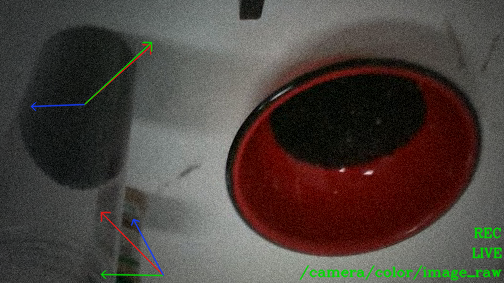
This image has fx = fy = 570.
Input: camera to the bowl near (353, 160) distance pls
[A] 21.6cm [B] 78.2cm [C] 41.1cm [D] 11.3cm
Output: C
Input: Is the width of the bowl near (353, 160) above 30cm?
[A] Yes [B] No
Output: B
